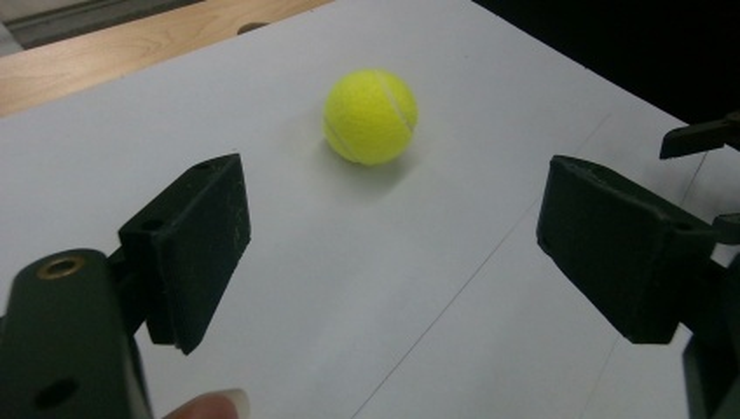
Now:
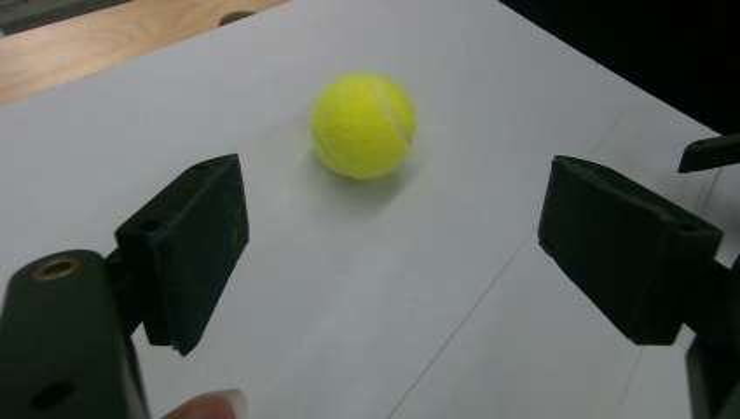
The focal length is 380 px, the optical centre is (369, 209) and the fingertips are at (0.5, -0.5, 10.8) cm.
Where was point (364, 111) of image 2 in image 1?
[371, 101]
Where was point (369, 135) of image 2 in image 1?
[375, 121]
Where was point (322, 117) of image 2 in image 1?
[333, 107]
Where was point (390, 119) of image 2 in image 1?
[394, 108]
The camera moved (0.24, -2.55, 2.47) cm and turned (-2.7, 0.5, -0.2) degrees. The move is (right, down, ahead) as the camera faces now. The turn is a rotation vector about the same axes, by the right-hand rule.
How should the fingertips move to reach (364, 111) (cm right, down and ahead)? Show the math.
In image 1: (371, 101)
Lens distortion: small
Without the rotation = (371, 101) rotated by (2.7, -0.5, 0.2) degrees = (368, 81)
Parallax in y = 81 - 111 = -30 px
Pixels from centre = 81 - 209 = -128 px
Depth = (focal length * move down - pixels from centre * move ahead) / parallax = (380 * (-2.55) - (-128) * 2.47) / (-30) = (-969 - (-316.16)) / (-30) = -652.84 / (-30) = 21.8 cm
Right of the camera = (x - centre x) * depth / focal length = (364 - 369) * 21.8 / 380 = -0.3 cm
Down from the camera = (y - centre y) * depth / focal length = (111 - 209) * 21.8 / 380 = -5.6 cm
From the fingertips = (right, down, depth) - fingertips = (-0.3, -5.6, 21.8) - (0.5, -0.5, 10.8) = (-0.8, -5.1, 11.0) cm
Between the fingers? no
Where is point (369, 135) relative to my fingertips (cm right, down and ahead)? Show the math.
In image 1: (375, 121)
Lens distortion: small
Without the rotation = (375, 121) rotated by (2.7, -0.5, 0.2) degrees = (372, 102)
Parallax in y = 102 - 135 = -33 px
Pixels from centre = 102 - 209 = -107 px
Depth = (focal length * move down - pixels from centre * move ahead) / parallax = (380 * (-2.55) - (-107) * 2.47) / (-33) = (-969 - (-264.29)) / (-33) = -704.71 / (-33) = 21.4 cm
Right of the camera = (x - centre x) * depth / focal length = (369 - 369) * 21.4 / 380 = 0.0 cm
Down from the camera = (y - centre y) * depth / focal length = (135 - 209) * 21.4 / 380 = -4.2 cm
From the fingertips = (right, down, depth) - fingertips = (0.0, -4.2, 21.4) - (0.5, -0.5, 10.8) = (-0.5, -3.7, 10.6) cm
Between the fingers? no
